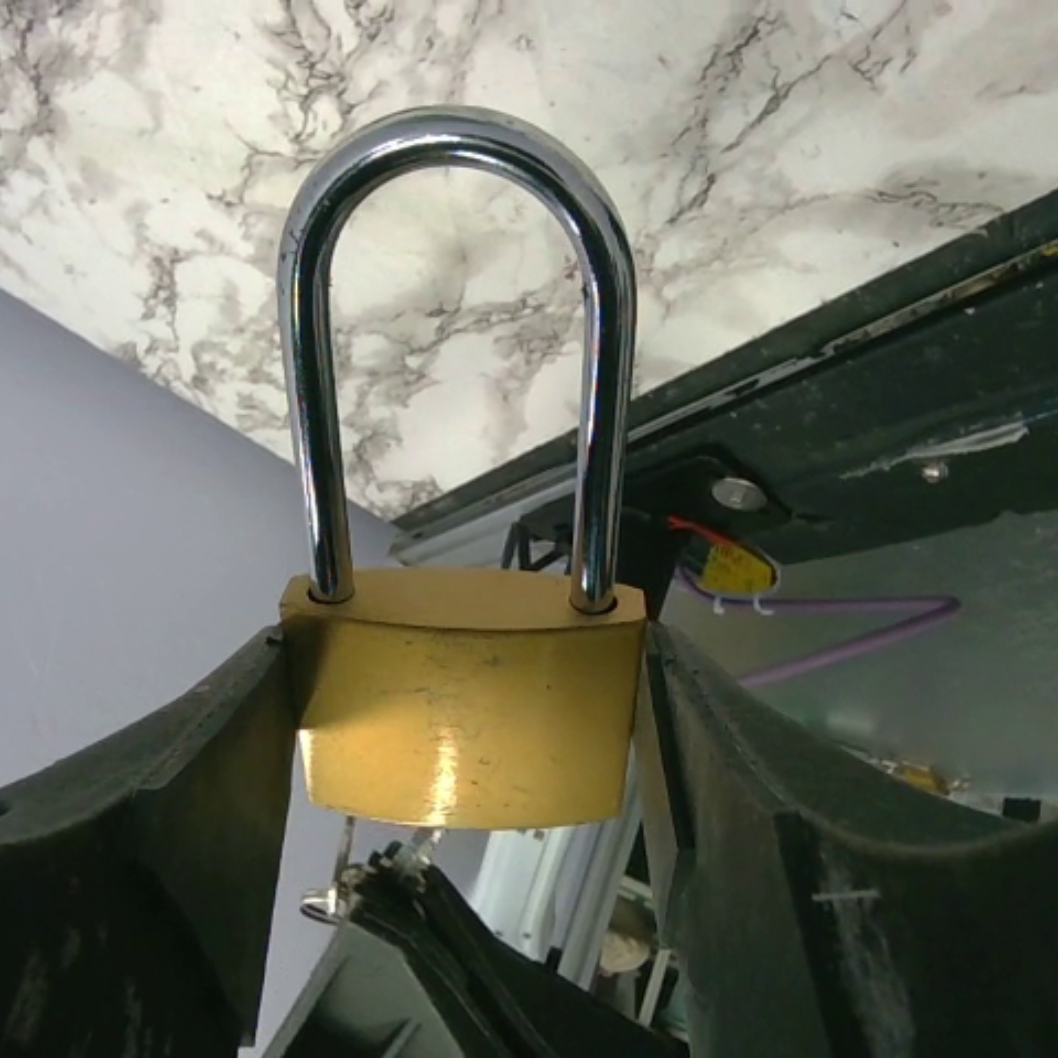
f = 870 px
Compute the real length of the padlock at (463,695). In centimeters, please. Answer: 11.0
